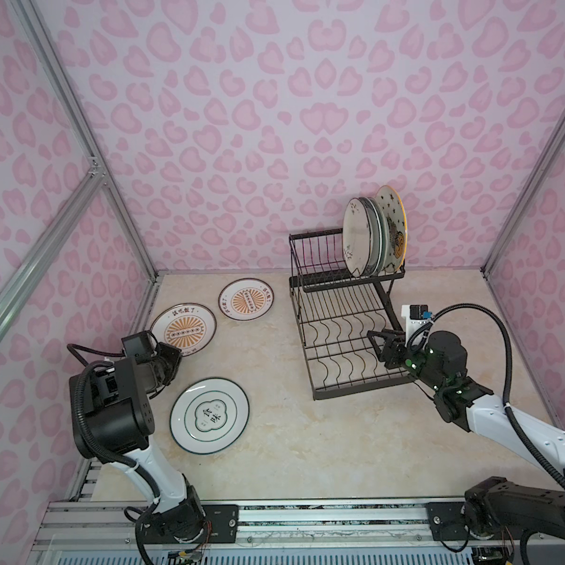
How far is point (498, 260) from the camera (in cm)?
120.2
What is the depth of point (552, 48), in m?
0.771
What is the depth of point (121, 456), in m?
0.520
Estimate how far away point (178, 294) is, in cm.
118.7
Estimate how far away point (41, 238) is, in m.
0.754
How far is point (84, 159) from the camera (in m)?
0.905
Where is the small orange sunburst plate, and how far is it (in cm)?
(243, 298), 115.2 cm
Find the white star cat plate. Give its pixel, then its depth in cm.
(391, 199), 87.7 cm
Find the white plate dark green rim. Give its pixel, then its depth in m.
(375, 217), 0.809 m
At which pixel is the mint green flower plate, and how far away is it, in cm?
(385, 260), 83.6 cm
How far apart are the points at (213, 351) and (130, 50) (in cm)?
75.5
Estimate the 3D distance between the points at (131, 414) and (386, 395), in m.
0.646
